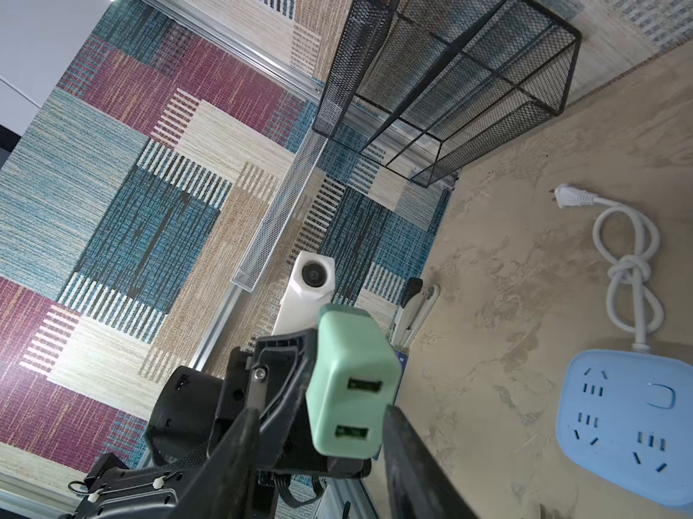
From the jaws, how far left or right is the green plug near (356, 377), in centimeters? right by 1.3 centimeters
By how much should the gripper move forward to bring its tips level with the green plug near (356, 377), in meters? about 0.011 meters
